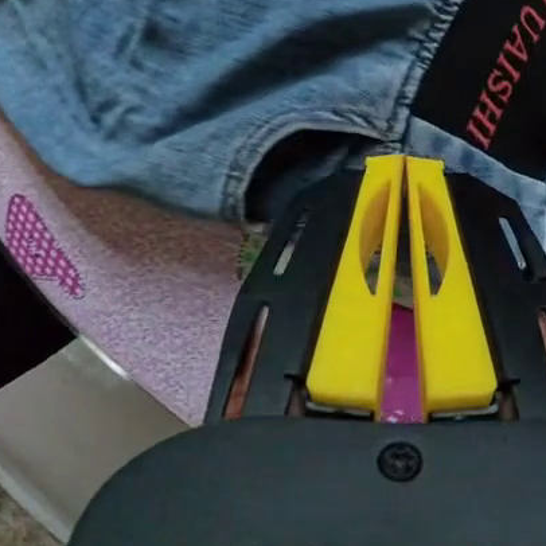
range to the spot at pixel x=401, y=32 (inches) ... 6.9
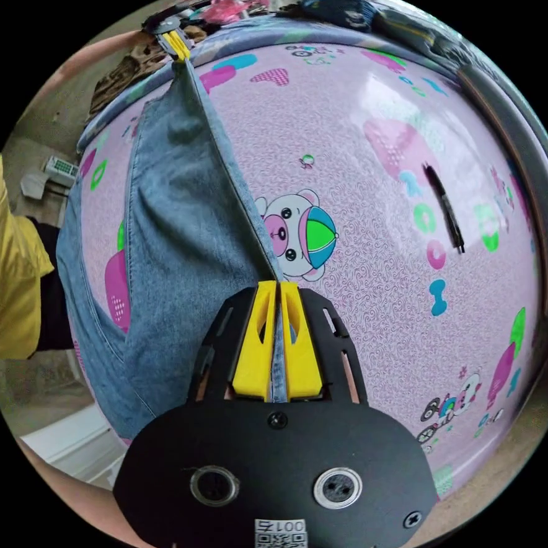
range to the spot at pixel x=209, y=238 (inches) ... 8.8
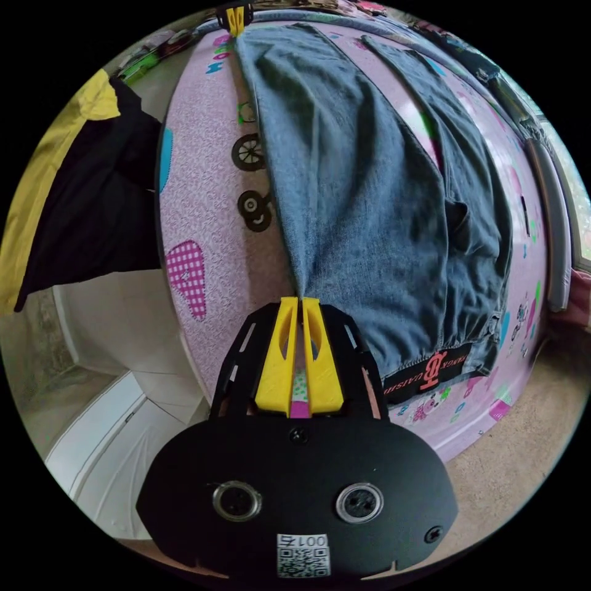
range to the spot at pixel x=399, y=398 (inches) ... 11.3
